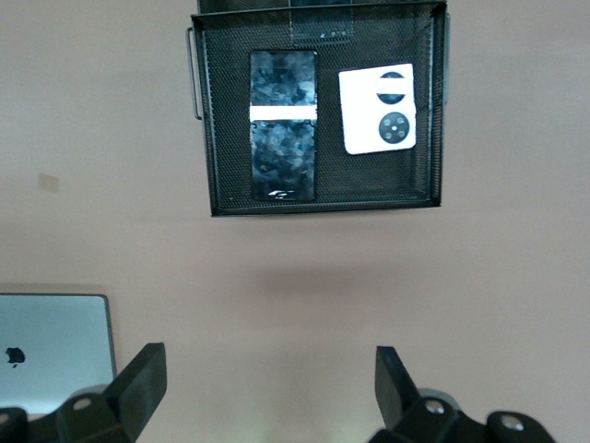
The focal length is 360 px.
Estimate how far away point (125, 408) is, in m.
0.115
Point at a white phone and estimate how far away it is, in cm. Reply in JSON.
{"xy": [379, 110], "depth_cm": 36.9}
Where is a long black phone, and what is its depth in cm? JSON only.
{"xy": [284, 126], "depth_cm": 38.9}
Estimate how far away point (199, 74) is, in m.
0.372
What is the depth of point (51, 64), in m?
0.499
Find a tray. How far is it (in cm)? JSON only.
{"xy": [207, 138], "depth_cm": 38.5}
